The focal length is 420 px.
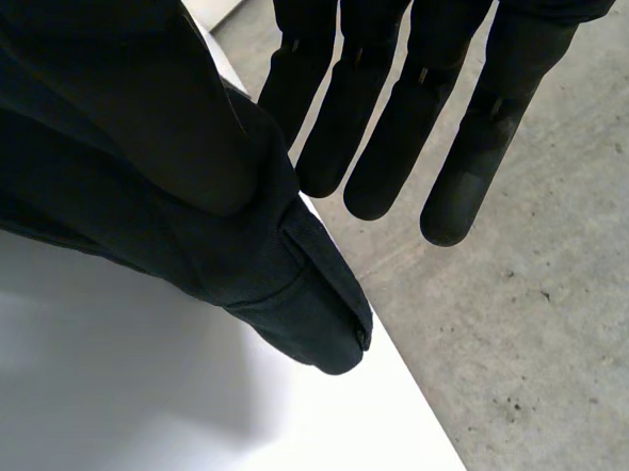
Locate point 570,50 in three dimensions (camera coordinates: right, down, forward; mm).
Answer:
(301, -217, 487)

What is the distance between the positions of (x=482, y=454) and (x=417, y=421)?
0.272 feet

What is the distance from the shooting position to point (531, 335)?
1.423ft

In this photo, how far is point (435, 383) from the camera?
46.6cm

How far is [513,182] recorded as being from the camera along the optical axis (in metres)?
0.480

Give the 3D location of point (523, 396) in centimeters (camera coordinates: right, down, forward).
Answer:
(21.2, 16.4, 42.3)

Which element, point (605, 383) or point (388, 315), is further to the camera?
point (388, 315)

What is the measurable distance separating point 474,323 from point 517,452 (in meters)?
0.130

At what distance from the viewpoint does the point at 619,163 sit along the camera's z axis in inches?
17.10

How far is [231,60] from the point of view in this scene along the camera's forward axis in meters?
0.748

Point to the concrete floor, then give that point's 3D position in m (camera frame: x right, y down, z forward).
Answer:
(552, 331), at (0.242, 0.098, 0.426)

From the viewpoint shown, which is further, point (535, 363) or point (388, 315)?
point (388, 315)

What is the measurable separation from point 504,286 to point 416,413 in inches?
6.57

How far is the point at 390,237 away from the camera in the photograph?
21.02 inches

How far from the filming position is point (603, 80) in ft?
1.515

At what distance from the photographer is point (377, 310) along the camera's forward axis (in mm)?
517

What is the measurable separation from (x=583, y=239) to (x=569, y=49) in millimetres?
230
